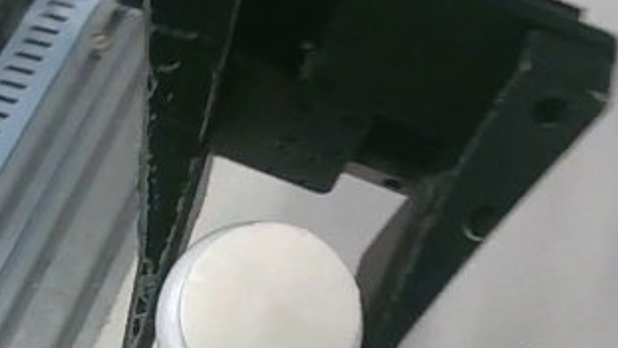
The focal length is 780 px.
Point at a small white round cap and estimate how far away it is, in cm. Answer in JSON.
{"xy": [259, 315], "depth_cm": 16.3}
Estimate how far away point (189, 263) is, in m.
0.165
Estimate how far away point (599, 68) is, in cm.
15.7
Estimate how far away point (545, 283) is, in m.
0.405
